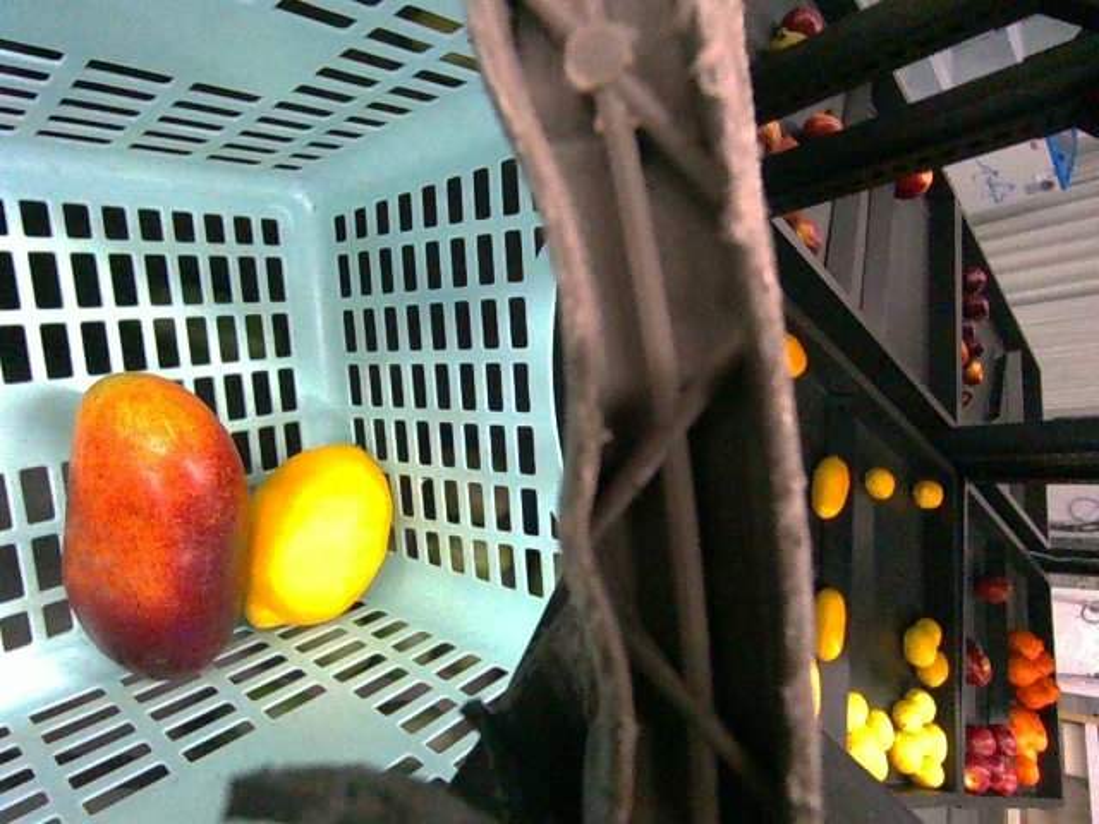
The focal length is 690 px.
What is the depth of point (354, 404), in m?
0.343
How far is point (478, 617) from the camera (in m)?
0.311
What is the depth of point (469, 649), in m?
0.298
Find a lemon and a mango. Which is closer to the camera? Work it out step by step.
Lemon: at (321, 510), depth ≈ 29.6 cm
Mango: at (155, 565), depth ≈ 23.1 cm
Depths: 23.1 < 29.6
Closer to the camera: mango
